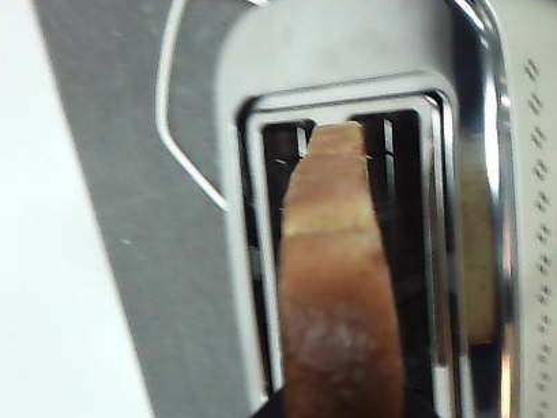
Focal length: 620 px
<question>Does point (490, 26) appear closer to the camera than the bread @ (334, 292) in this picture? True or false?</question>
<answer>false</answer>
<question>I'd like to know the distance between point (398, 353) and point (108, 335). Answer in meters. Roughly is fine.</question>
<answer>Point (398, 353) and point (108, 335) sit about 0.68 meters from each other.</answer>
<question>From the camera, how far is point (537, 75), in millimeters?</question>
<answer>From the lens, point (537, 75) is about 246 millimeters away.</answer>
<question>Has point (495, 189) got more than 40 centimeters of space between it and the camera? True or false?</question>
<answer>false</answer>
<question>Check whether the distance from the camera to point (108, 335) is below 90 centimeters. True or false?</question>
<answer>true</answer>
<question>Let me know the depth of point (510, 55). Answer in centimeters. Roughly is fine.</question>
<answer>Relative to the camera, point (510, 55) sits at a depth of 23 centimeters.</answer>
